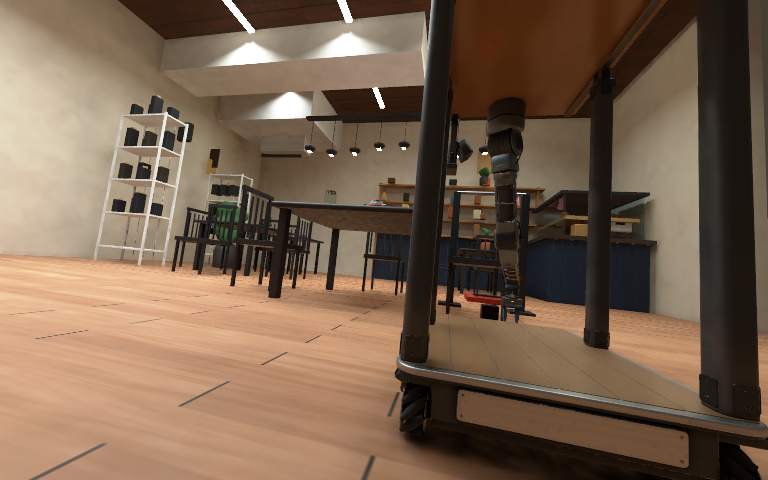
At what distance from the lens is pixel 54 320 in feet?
3.43

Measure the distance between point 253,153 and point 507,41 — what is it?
8.34m

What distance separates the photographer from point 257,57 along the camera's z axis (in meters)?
4.78

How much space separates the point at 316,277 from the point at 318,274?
116.5 cm

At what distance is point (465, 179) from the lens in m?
6.91

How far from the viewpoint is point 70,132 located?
4.13 m

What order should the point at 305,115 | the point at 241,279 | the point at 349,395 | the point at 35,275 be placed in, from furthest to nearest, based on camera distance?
the point at 305,115 → the point at 241,279 → the point at 35,275 → the point at 349,395

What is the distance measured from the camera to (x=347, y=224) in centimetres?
275.4

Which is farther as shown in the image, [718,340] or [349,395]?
[349,395]

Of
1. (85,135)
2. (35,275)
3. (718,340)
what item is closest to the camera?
(718,340)

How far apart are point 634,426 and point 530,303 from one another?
12.950ft

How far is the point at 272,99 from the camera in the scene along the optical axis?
6.31m

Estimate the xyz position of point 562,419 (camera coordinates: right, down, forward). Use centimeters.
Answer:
(29.1, 29.3, 45.5)

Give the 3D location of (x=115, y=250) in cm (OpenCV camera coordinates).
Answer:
(-461.3, 18.0, 479.7)

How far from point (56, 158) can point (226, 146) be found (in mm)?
3267

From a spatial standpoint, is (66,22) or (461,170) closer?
(66,22)

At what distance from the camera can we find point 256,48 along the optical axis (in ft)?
15.77

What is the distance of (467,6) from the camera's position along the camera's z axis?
0.77 m

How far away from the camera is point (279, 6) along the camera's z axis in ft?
14.29

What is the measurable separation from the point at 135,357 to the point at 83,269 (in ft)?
10.05

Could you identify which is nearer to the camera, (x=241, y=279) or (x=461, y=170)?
(x=241, y=279)

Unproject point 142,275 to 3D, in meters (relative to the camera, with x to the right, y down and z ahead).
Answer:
(-2.396, 0.352, 2.771)

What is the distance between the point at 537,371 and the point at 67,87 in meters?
6.52
